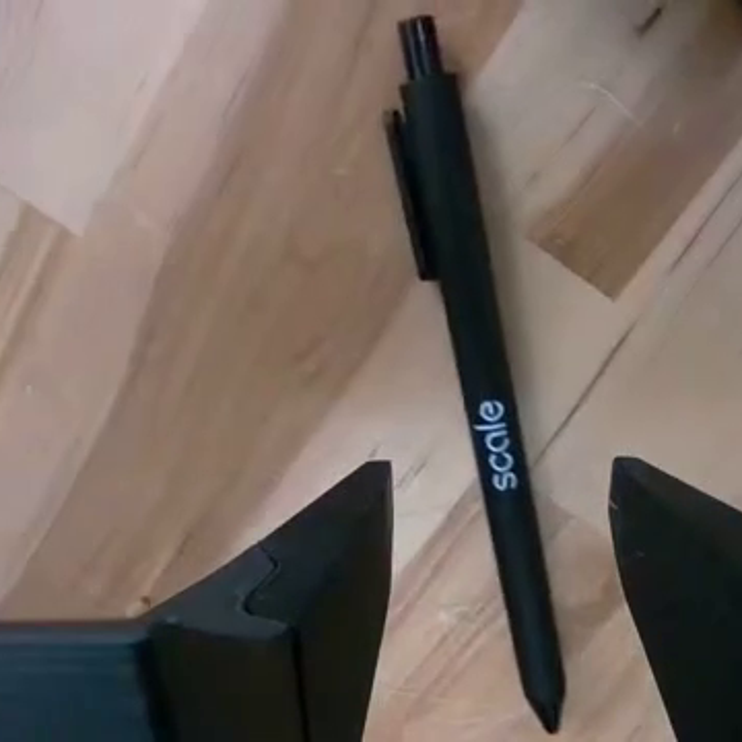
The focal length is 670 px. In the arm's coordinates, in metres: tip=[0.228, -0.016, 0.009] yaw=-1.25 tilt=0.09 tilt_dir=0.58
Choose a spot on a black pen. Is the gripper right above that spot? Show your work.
Black pen: at (468, 353)
Where the gripper would land: (508, 451)
Error right in the picture ≈ -0.008 m
Error up in the picture ≈ 0.018 m
Picture right, in the arm's axes = (cos(yaw), sin(yaw)) = (cos(-1.25), sin(-1.25)) = (0.315, -0.949)
Picture up, in the arm's axes = (-sin(yaw), cos(yaw)) = (0.949, 0.315)
Move = error right × picture right + error up × picture up = -0.008 × (0.315, -0.949) + 0.018 × (0.949, 0.315) = (0.015, 0.013) m
Target = tip + move = (0.228, -0.016) + (0.015, 0.013) = (0.243, -0.003) m
Distance to move = √(0.015² + 0.013²) = 0.01985 m
Lined up (within 0.02 m)? 0.01985 < 0.02, so yes
